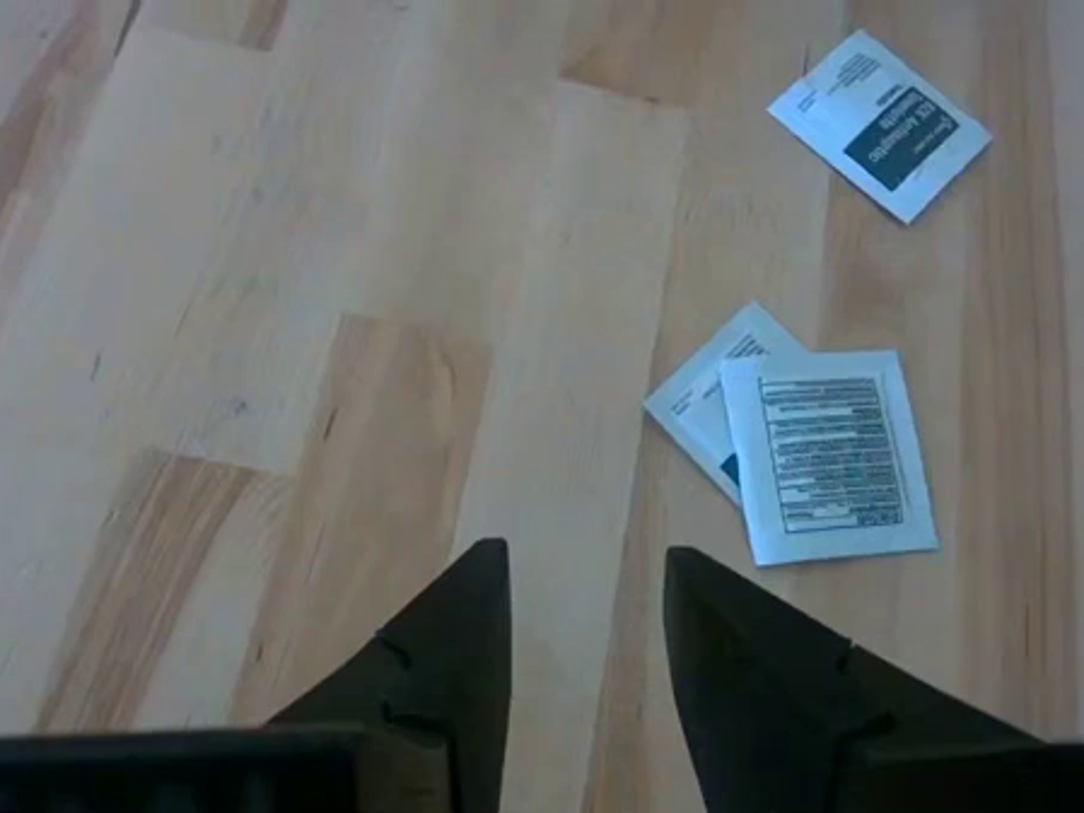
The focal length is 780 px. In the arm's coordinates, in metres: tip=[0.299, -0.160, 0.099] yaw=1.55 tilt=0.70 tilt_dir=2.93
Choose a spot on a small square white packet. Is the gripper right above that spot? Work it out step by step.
Small square white packet: at (865, 109)
Where the gripper would land: (512, 638)
Offset right in the image: about 0.111 m
Offset up in the image: about 0.163 m
Image right, in the arm's axes = (cos(yaw), sin(yaw)) = (cos(1.55), sin(1.55)) = (0.021, 1.000)
Image up, in the arm's axes = (-sin(yaw), cos(yaw)) = (-1.000, 0.021)
Move = offset right * image right + offset up * image up = 0.111 * (0.021, 1.000) + 0.163 * (-1.000, 0.021) = (-0.161, 0.114) m
Goal = tip + move = (0.299, -0.160) + (-0.161, 0.114) = (0.138, -0.046) m
Distance to move = sqrt((-0.161)^2 + 0.114^2) = 0.197 m
Lined up (within 0.02 m)? 0.197 >= 0.02, so no
